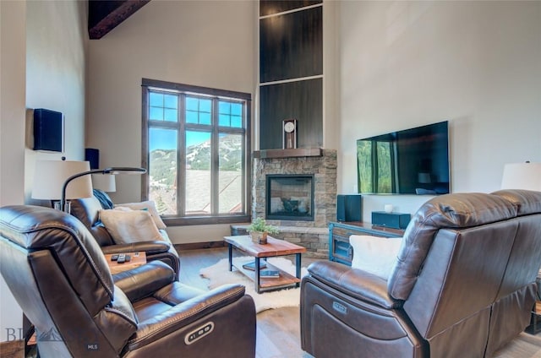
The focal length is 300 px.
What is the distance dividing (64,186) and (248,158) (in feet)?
12.5

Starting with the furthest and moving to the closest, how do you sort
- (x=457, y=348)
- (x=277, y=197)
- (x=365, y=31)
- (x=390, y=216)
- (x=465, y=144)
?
(x=277, y=197) > (x=365, y=31) > (x=390, y=216) > (x=465, y=144) > (x=457, y=348)

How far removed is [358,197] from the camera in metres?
4.54

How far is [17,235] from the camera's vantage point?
3.19ft

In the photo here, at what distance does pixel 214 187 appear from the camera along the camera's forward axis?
553cm

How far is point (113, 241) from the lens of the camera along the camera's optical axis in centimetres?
277

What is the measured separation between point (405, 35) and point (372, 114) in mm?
1083

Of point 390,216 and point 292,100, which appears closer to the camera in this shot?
point 390,216

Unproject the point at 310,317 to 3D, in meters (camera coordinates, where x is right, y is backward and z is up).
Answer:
(0.25, -1.85, -0.87)

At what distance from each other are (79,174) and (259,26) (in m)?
4.53

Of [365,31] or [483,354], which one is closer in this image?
[483,354]

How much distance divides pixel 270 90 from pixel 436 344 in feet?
15.5

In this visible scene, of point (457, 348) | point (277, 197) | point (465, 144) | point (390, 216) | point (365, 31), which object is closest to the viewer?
point (457, 348)

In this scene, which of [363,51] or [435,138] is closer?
[435,138]

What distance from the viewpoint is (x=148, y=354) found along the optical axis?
1.14m

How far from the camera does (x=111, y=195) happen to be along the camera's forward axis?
4730mm

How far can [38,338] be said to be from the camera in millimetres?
1270

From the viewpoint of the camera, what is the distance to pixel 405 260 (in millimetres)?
1355

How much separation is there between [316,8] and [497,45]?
307 centimetres

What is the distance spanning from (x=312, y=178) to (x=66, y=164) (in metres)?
3.64

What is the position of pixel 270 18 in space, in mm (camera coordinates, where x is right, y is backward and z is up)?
(8, -5395, 2915)

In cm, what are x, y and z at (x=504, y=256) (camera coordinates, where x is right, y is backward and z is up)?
(120, -152, -40)

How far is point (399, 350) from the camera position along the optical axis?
1.38 metres
